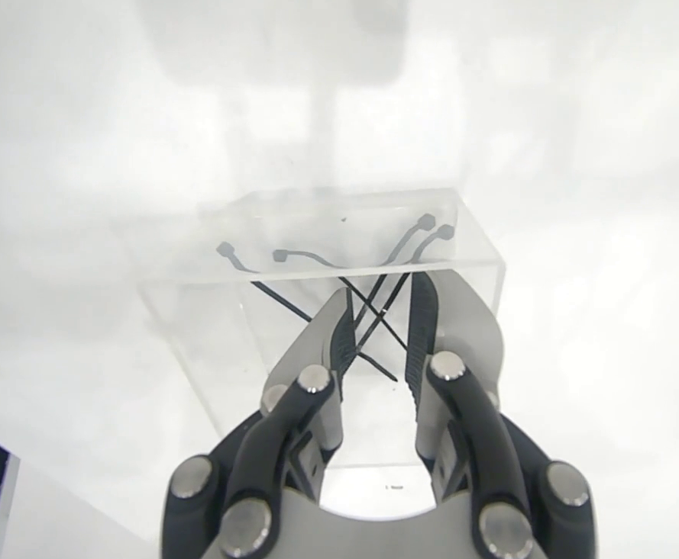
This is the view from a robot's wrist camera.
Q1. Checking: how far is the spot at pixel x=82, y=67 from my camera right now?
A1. That's 4.2 inches.

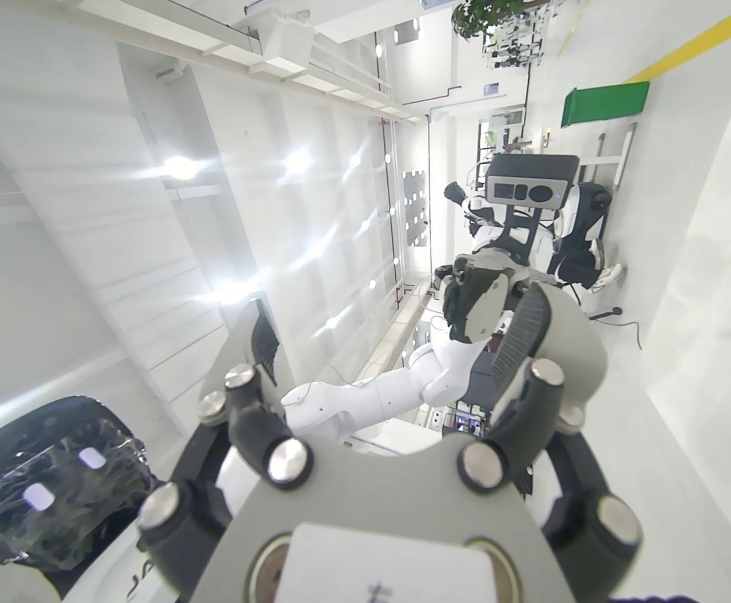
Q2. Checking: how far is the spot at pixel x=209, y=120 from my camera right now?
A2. That's 179.3 inches.

